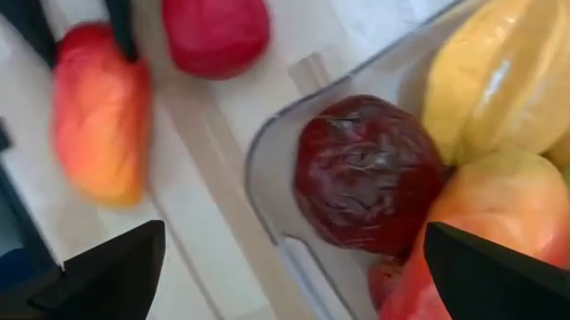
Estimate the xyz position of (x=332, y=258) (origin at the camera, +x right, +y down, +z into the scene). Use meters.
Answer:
(0.033, 0.069, 0.258)

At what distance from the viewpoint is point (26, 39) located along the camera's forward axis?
204 millimetres

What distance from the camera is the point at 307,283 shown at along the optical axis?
0.26 m

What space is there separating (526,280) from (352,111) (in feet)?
0.41

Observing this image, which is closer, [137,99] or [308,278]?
[137,99]

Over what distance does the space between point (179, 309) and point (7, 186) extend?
0.554ft

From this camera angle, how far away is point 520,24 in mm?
180

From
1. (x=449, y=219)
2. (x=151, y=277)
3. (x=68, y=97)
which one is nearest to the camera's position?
(x=151, y=277)

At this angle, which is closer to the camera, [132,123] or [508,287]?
[508,287]

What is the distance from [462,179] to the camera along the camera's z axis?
0.508 ft

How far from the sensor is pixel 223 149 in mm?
260

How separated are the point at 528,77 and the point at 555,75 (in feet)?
0.04

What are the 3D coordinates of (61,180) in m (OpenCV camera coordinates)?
(-0.173, 0.016, 0.274)

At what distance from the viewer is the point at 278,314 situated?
0.27 meters

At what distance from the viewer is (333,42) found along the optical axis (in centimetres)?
24.7

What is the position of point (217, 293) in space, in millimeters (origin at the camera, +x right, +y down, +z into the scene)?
(-51, 100, 268)

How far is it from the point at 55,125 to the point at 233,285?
0.16m

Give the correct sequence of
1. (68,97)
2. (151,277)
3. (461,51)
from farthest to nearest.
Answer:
(68,97), (461,51), (151,277)

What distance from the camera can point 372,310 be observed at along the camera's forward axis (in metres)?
0.26

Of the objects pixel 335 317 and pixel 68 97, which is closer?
pixel 68 97

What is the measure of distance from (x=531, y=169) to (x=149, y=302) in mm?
145

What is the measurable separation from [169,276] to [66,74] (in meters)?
0.16

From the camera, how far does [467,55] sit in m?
0.19
